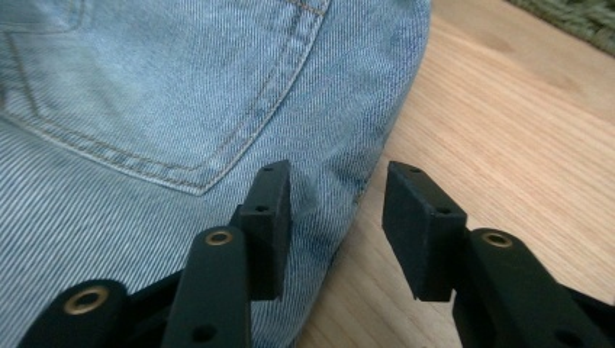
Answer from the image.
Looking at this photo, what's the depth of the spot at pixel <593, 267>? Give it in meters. Approximately 0.12 metres.
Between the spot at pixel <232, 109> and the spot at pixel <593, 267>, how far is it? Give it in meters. Approximately 0.15 metres.
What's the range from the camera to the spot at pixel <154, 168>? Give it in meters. Approximately 0.12 metres.
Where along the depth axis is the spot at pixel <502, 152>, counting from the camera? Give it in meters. Approximately 0.14 metres.
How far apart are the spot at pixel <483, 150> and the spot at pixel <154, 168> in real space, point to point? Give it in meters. Approximately 0.14 metres.
